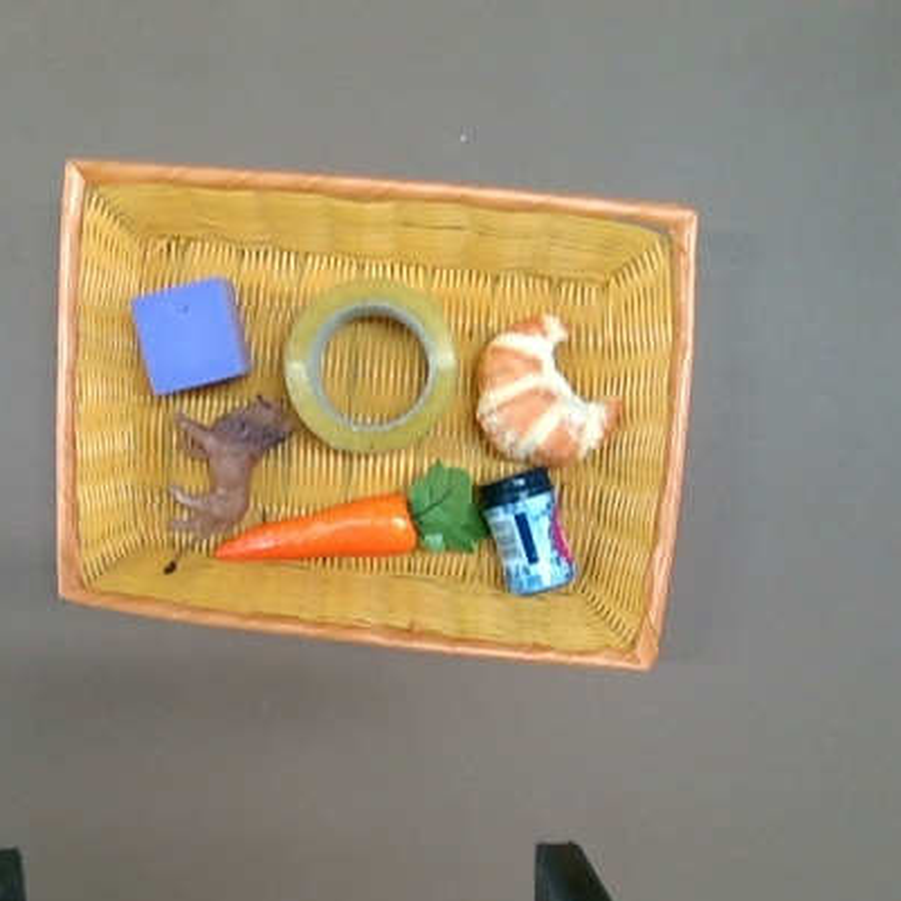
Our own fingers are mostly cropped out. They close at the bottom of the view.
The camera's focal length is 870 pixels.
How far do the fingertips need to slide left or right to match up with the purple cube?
Should be 0.083 meters to the left.
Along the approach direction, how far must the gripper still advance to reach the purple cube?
I'd say 0.412 meters.
